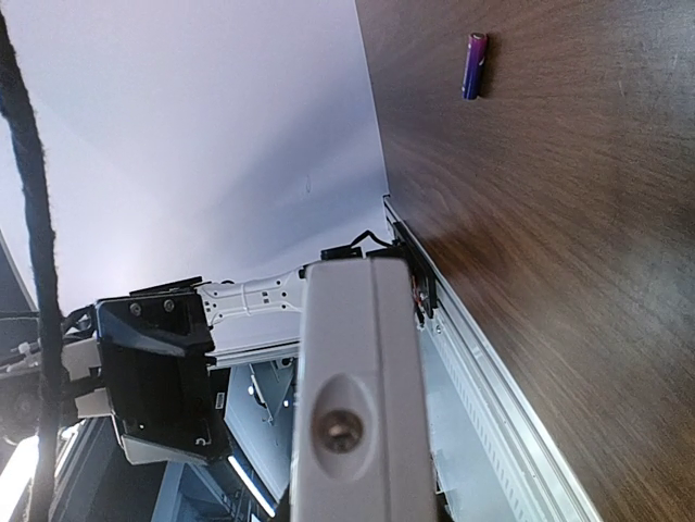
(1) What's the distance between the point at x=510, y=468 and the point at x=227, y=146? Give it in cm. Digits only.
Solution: 64.1
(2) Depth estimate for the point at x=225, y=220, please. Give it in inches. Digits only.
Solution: 26.9
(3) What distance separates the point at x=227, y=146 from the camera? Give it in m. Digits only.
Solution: 0.626
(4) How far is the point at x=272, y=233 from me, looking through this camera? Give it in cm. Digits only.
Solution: 70.0
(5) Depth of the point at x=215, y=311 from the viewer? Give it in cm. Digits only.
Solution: 52.4
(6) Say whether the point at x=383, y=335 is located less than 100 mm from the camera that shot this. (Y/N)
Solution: Y
